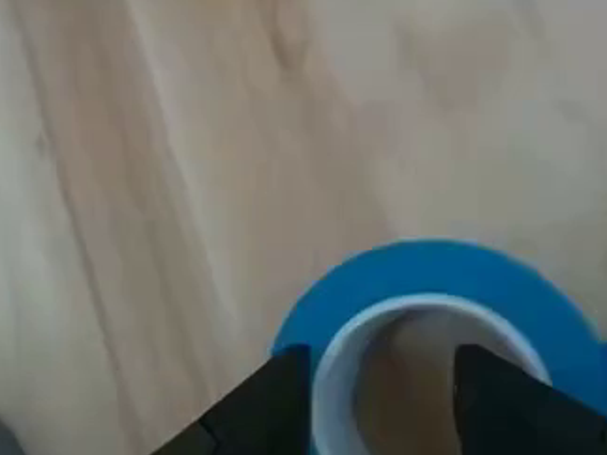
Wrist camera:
Getting the fingertips onto the blue tape roll at 450,267 requires moving 1.1 cm right, 1.8 cm up and 0.3 cm forward.
